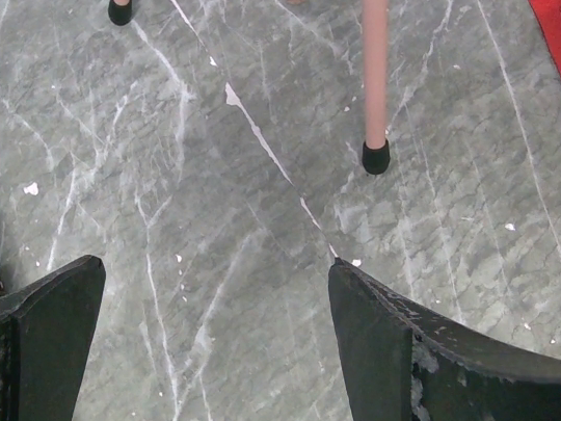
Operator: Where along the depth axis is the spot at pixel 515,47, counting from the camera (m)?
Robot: Around 0.373 meters.
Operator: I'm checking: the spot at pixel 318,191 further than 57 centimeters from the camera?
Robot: No.
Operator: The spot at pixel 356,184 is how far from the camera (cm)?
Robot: Around 34.4 centimeters.
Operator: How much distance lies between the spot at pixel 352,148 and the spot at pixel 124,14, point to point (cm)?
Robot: Around 22.2 centimeters.
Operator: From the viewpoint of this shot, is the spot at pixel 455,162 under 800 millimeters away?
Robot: Yes.
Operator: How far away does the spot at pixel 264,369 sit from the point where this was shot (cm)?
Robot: Around 30.9 centimeters.
